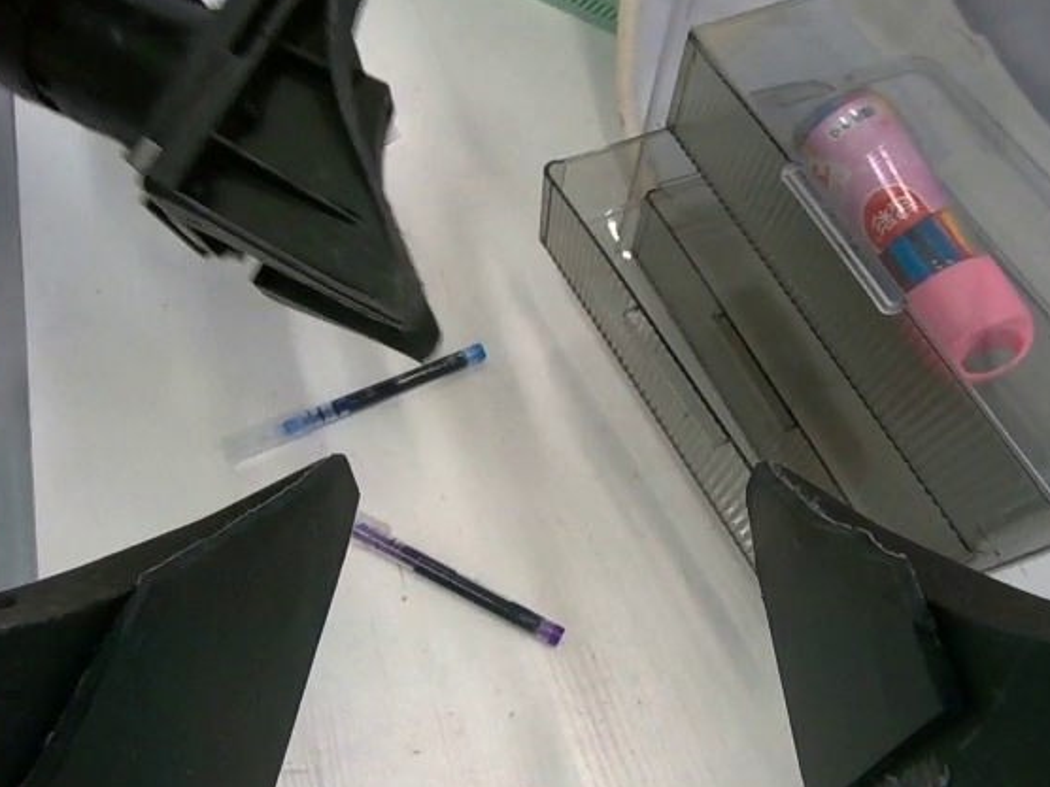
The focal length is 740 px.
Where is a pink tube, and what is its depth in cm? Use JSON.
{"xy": [863, 159], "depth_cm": 30.1}
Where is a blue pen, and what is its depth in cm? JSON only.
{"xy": [274, 433], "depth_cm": 37.7}
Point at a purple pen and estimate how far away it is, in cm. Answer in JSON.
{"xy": [372, 533], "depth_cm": 35.4}
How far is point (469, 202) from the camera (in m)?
0.460
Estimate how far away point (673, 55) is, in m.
0.500
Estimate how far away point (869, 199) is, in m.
0.297
